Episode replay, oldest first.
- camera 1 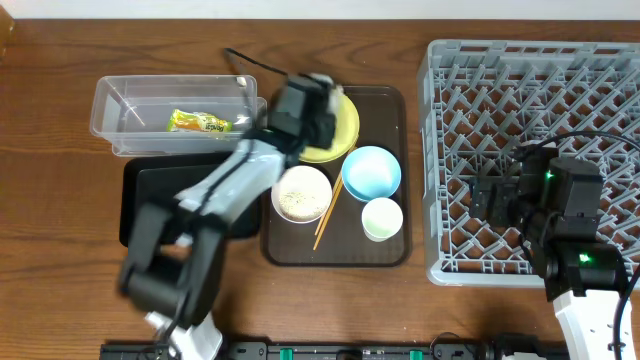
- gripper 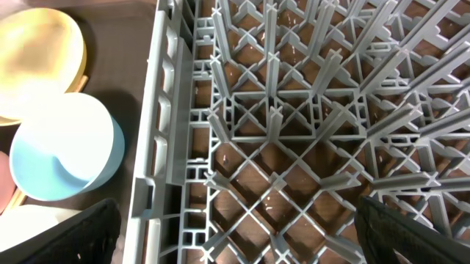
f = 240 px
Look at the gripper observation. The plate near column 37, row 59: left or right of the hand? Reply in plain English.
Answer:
To center on the plate near column 37, row 59, the arm must translate left.
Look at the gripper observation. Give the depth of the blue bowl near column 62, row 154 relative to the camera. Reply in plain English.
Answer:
The range from the camera to the blue bowl near column 62, row 154 is 0.296 m.
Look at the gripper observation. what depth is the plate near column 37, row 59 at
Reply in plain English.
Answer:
Looking through the camera, the plate near column 37, row 59 is about 0.352 m away.
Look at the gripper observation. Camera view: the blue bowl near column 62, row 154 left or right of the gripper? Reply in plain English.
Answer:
For alignment with the blue bowl near column 62, row 154, the direction of travel is left.
